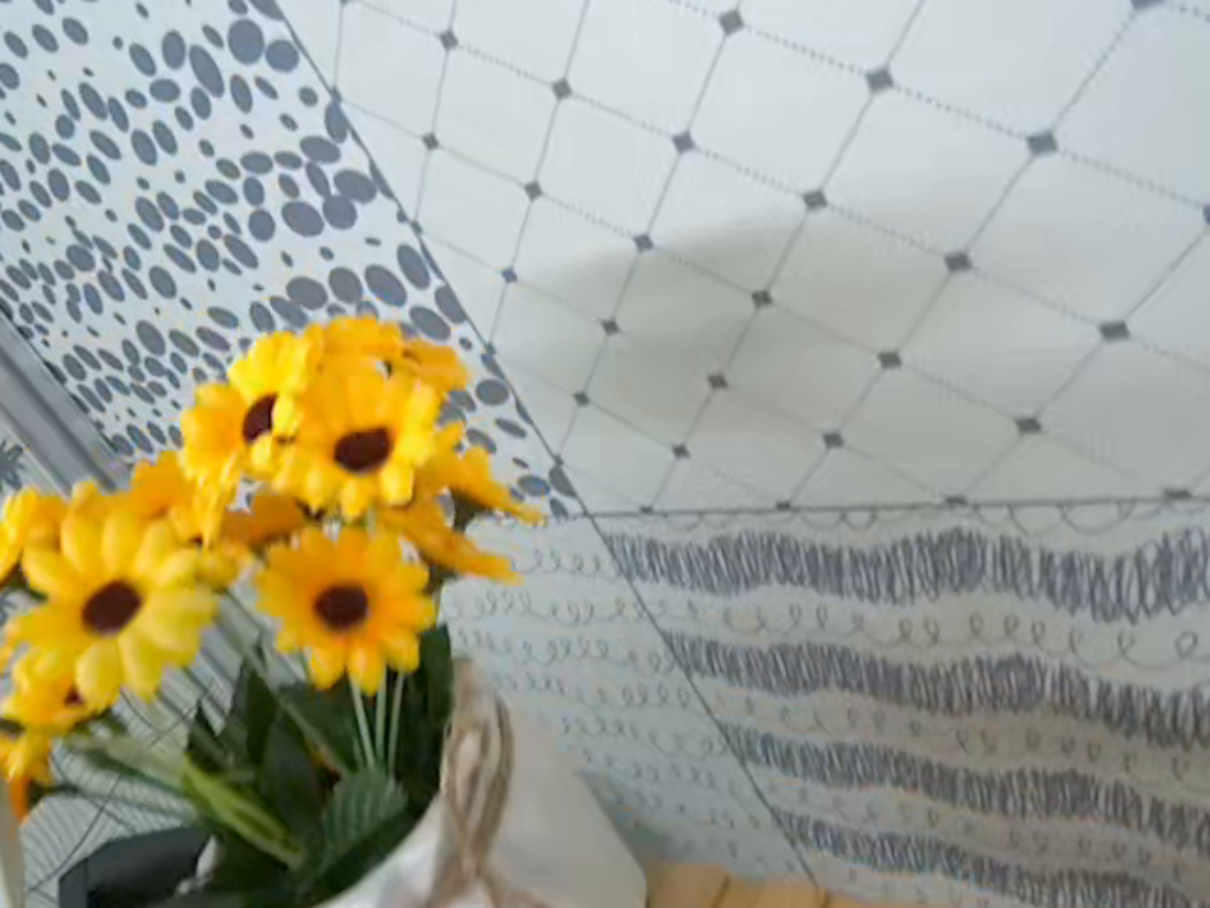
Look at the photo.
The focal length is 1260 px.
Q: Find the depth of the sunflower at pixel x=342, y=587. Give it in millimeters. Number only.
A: 261
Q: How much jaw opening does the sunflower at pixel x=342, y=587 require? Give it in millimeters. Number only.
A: 32
